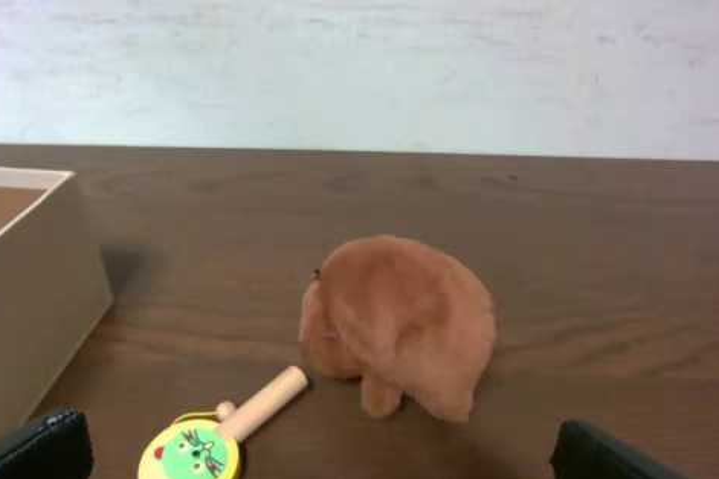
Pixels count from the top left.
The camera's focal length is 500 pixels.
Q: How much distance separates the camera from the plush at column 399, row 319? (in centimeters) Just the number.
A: 24.6
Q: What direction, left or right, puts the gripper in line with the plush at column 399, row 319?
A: right
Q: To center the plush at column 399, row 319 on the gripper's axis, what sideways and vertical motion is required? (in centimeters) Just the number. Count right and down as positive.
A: [3.9, 5.2]
